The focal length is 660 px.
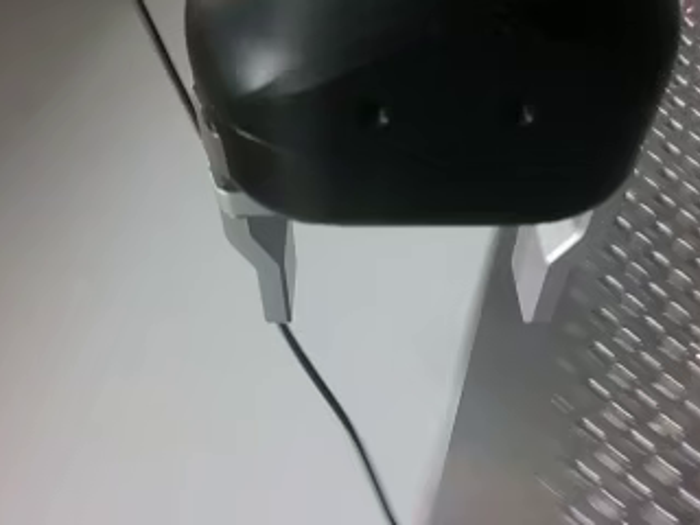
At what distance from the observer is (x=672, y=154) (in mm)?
379

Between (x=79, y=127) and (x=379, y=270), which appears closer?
(x=379, y=270)

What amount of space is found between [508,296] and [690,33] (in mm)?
237

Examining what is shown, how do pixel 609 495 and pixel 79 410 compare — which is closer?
pixel 609 495

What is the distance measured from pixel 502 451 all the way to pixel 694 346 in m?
0.10

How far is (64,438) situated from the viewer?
345mm

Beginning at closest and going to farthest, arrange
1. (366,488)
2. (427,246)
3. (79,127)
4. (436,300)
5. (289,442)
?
(366,488)
(289,442)
(436,300)
(427,246)
(79,127)

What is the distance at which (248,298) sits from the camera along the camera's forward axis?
0.38 meters

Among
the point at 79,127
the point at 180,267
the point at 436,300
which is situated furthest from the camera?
the point at 79,127

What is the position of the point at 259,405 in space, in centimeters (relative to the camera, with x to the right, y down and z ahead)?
(-4.6, 7.3, 33.7)

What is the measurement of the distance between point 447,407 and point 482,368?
2.6 cm

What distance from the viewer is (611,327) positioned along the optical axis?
321mm

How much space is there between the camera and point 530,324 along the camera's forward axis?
330mm

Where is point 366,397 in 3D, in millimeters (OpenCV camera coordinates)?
(8, 67, 326)

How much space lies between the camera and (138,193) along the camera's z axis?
454mm

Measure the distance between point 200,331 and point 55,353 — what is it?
8.6 centimetres

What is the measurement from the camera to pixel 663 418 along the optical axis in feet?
0.95

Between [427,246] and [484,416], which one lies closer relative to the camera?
[484,416]

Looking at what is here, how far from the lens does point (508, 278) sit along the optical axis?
34.8cm

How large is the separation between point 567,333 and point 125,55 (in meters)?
0.43

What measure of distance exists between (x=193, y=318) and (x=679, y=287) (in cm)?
25.8

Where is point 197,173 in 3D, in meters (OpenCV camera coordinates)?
(-0.104, -0.060, 0.457)

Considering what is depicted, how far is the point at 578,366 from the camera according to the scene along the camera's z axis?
0.31m
